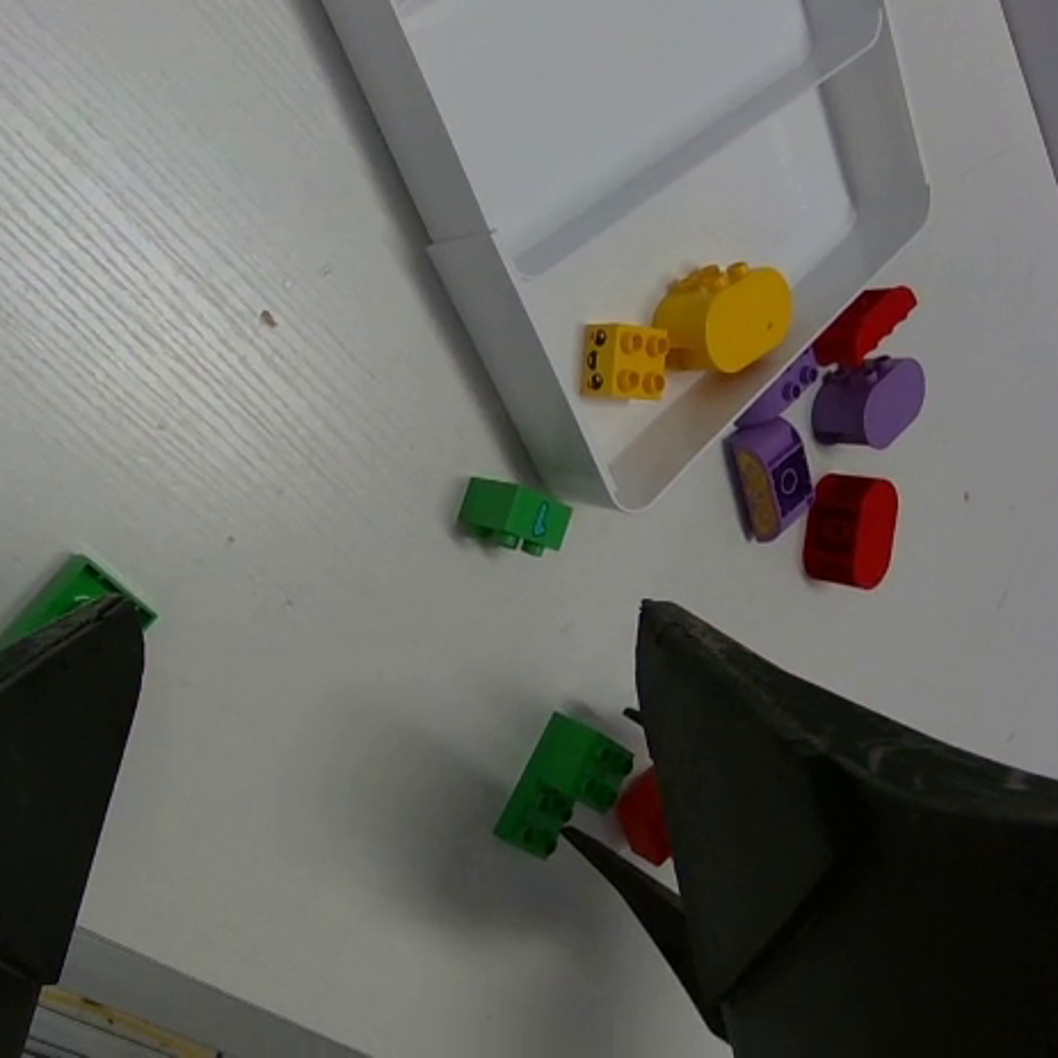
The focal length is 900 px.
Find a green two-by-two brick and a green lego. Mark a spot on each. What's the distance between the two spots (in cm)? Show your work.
Green two-by-two brick: at (579, 766), depth ≈ 40.0 cm
Green lego: at (513, 515), depth ≈ 35.3 cm
Difference across the image ≈ 11.7 cm
Depth difference = 40.0 - 35.3 = 4.7 cm
Distance = √(difference across the image² + depth difference²) = √(11.7² + 4.7²) = 12.6 cm
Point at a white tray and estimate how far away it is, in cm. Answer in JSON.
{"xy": [608, 126], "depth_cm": 38.7}
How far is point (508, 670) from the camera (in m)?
0.40
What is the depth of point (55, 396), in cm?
28.3
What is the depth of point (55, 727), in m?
0.12
